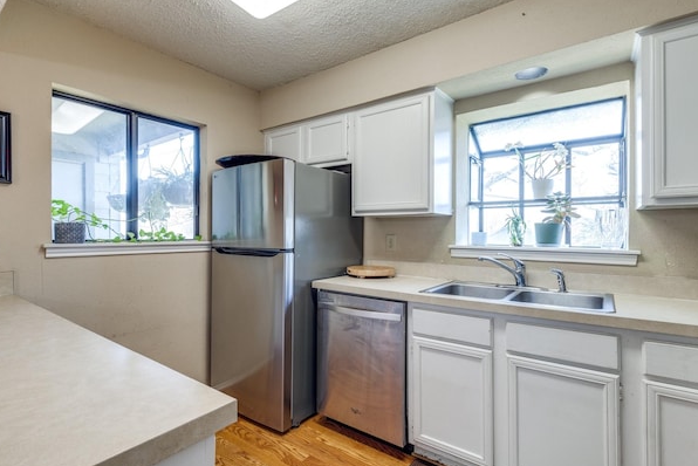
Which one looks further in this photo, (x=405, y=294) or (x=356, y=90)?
(x=356, y=90)

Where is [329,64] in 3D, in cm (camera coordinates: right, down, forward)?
(-14, -124, 253)

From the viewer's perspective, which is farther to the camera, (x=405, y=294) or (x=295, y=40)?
(x=295, y=40)

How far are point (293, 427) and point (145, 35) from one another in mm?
2591

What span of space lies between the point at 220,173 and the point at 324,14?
1.25 metres

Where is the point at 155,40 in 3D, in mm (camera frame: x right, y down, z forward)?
(-1232, -1226, 2172)

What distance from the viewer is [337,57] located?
2427 mm

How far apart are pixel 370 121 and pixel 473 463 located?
2037mm

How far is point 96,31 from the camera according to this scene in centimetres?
202

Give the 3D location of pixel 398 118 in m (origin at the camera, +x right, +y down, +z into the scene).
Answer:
(0.32, -0.74, 2.24)

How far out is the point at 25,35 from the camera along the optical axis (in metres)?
1.77

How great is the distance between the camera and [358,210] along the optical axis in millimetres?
2429

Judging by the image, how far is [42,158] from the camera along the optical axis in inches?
72.1

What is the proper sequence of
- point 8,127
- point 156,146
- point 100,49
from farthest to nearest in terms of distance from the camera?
point 156,146
point 100,49
point 8,127

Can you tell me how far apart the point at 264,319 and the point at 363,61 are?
73.4 inches

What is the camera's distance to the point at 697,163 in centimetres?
145

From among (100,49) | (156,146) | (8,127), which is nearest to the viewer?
(8,127)

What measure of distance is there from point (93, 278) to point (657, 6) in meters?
3.13

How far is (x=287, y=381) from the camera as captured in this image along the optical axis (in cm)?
210

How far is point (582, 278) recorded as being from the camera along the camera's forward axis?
1.89m

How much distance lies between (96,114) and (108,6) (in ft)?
2.11

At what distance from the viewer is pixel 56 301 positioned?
1.87 metres
